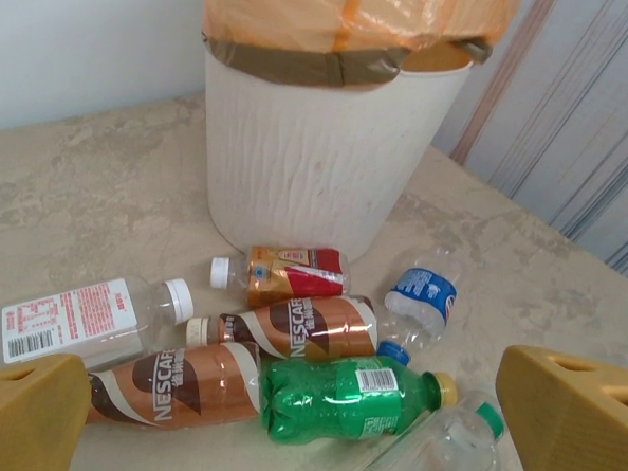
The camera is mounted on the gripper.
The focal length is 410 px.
A person stands in front of the camera, facing it. Which of their hands, left or right, is farther from the white cap at (178, 288)?
[A] right [B] left

[B]

Suppose a tracker confused the two and placed the white label at (41, 326) at the green bottle at (349, 397)'s location. In the image, is its error toward the right or left?
[A] right [B] left

[A]

Looking through the camera, which side of the white cap at (178, 288) does the green bottle at (349, 397) not sit on, left or right?
[A] left [B] right

[A]

